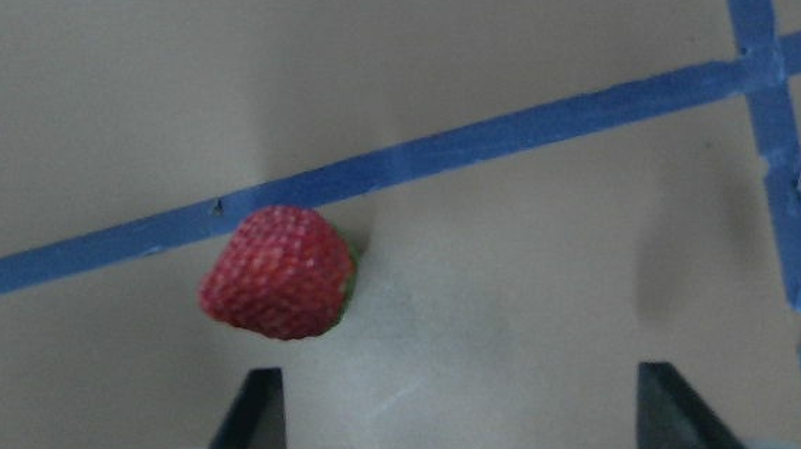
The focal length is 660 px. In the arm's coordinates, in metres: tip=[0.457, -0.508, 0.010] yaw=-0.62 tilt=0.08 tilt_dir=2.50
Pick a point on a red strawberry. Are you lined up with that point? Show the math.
Red strawberry: at (281, 282)
Where the gripper would land: (458, 364)
Gap right in the image ≈ -0.040 m
Gap up in the image ≈ 0.029 m
Image right, in the arm's axes = (cos(yaw), sin(yaw)) = (cos(-0.62), sin(-0.62)) = (0.814, -0.581)
Image up, in the arm's axes = (-sin(yaw), cos(yaw)) = (0.581, 0.814)
Move = gap right · image right + gap up · image up = -0.040 · (0.814, -0.581) + 0.029 · (0.581, 0.814) = (-0.016, 0.047) m
New position = tip + move = (0.457, -0.508) + (-0.016, 0.047) = (0.441, -0.461) m
Length of the move = √((-0.016)² + 0.047²) = 0.050 m
Lined up (within 0.02 m)? 0.050 ≥ 0.02, so no
